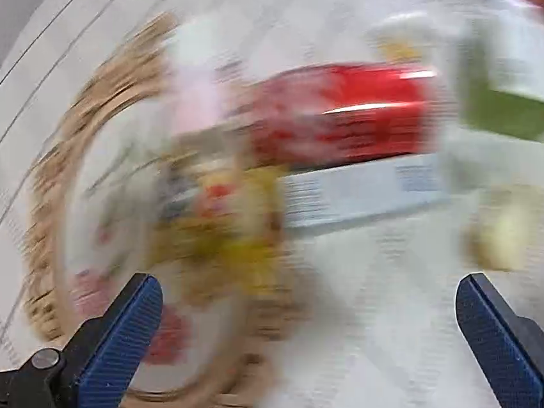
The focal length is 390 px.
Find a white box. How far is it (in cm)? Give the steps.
Pixel: (362, 193)
Opposite edges: (359, 164), (369, 223)
Size in pixels = √((369 − 359)² + (223 − 164)²) = 60 px
Actual size ≈ 3.7 cm
Depth = focal length × actual size / size in pixels = 390 × 3.7 / 60 = 24.1 cm
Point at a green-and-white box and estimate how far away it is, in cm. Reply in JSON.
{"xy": [516, 78], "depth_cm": 24.2}
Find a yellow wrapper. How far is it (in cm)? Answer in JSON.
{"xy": [234, 225], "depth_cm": 21.1}
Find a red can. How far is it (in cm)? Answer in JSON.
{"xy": [356, 110], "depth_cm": 22.5}
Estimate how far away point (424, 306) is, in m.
0.23
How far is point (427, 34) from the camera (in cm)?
32.8
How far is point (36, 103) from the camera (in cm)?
29.1
